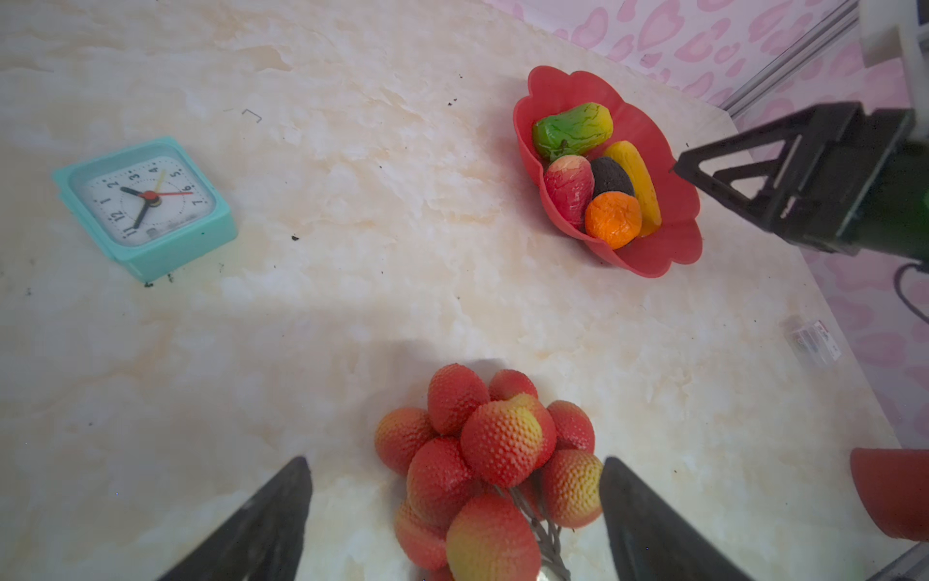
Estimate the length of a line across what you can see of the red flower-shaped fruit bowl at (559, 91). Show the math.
True size ≈ 24.3 cm
Edges: (541, 66), (664, 273)
Size in the image = √((664 - 541)² + (273 - 66)²) = 241 px
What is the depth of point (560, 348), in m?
0.294
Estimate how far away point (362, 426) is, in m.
0.211
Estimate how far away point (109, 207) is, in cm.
17.7
